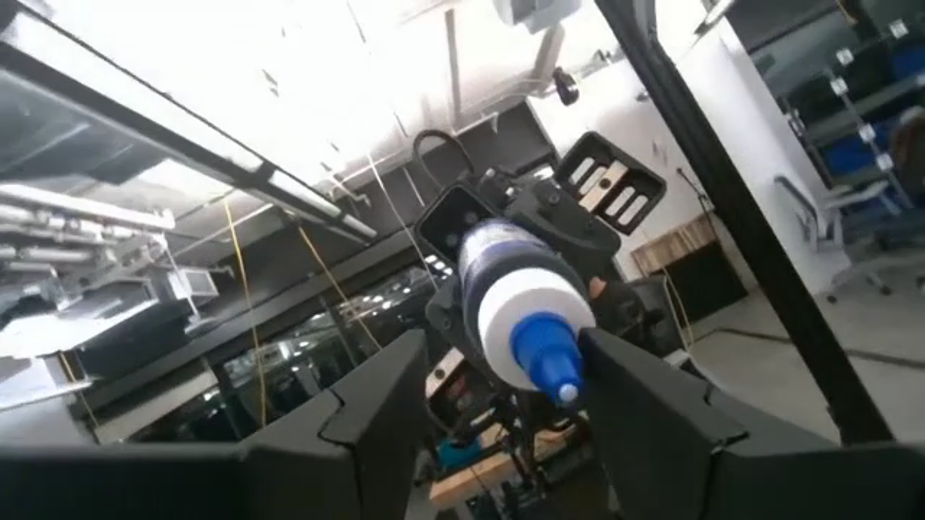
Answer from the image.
Distance of the cap at (549, 354) from the lens? Tell me briefly.
Answer: The camera sees the cap at (549, 354) at a depth of 10 centimeters.
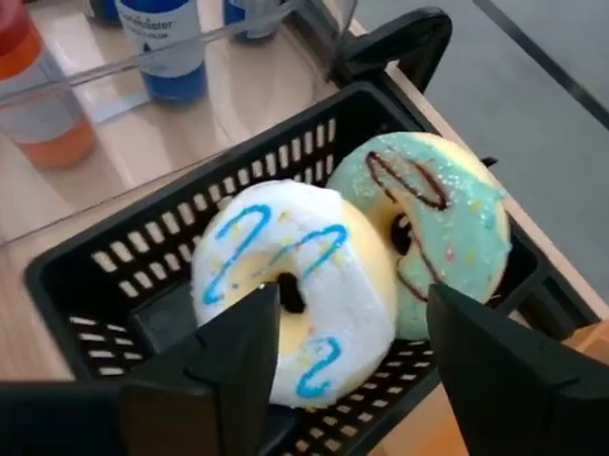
Distance of the black basket at (100, 274) from the lens? Tell me briefly.
Answer: The camera sees the black basket at (100, 274) at a depth of 15 centimeters.
